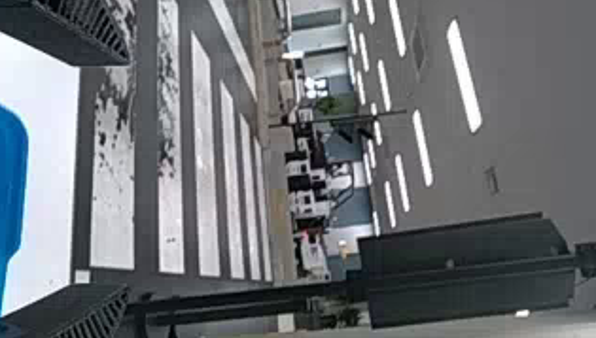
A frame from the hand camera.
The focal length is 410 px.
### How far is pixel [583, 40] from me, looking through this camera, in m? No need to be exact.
Approximately 2.62 m.

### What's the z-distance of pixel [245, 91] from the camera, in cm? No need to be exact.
624 cm.

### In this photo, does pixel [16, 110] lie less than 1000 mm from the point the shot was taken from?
yes

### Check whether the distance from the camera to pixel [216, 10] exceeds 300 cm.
yes

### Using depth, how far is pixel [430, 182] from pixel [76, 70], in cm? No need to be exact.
Close to 641 cm.

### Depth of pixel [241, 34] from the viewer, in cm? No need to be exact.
Maybe 657 cm.

